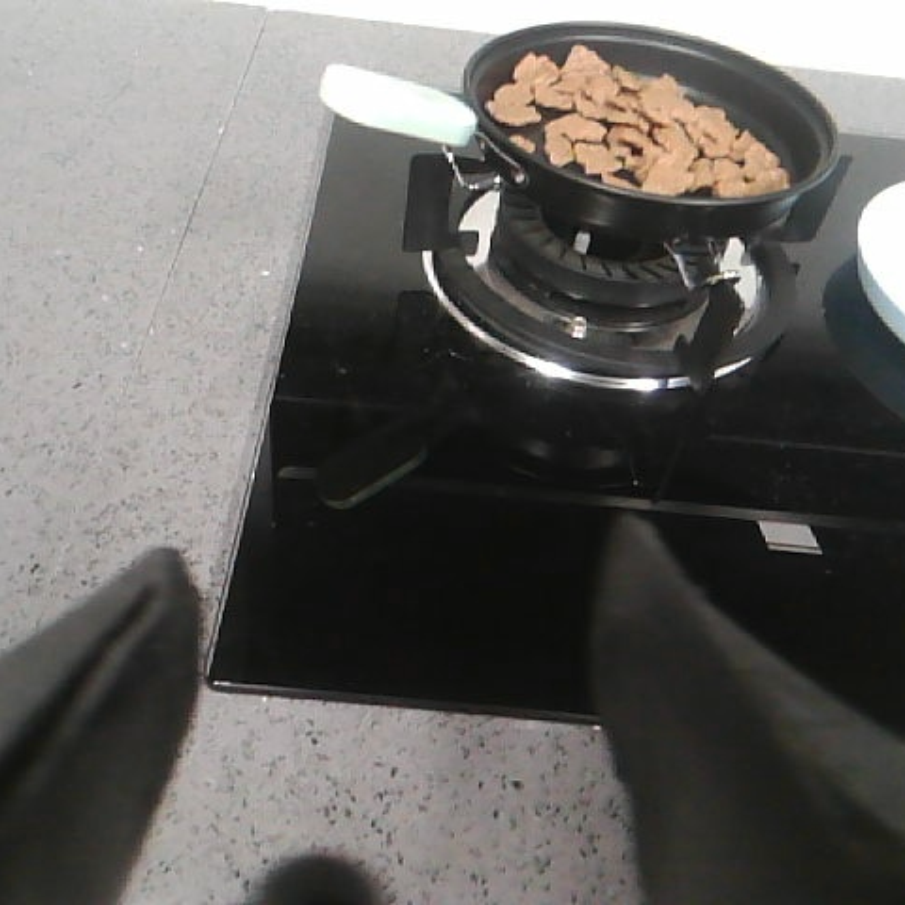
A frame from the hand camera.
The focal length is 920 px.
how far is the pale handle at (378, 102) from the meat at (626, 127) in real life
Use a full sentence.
The meat at (626, 127) and the pale handle at (378, 102) sit about 15.0 centimeters from each other.
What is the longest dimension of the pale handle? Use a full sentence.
In the real world, the longest dimension of the pale handle is about 6.2 centimeters.
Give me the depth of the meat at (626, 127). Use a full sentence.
In this image, the depth of the meat at (626, 127) is roughly 42.5 centimeters.
